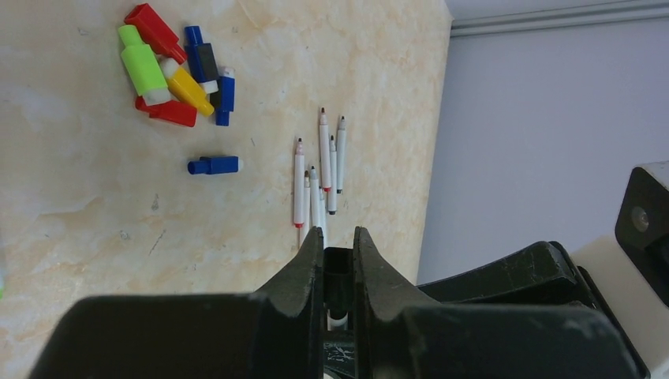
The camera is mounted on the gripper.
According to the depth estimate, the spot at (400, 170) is 0.566 m from the camera.
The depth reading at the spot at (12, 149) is 0.151 m.
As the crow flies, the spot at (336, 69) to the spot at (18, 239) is 0.296 m.
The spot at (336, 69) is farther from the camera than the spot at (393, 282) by 0.279 m.
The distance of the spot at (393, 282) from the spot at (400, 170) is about 0.491 m.
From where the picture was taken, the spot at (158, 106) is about 0.194 m away.
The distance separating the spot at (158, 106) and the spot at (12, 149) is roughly 0.067 m.
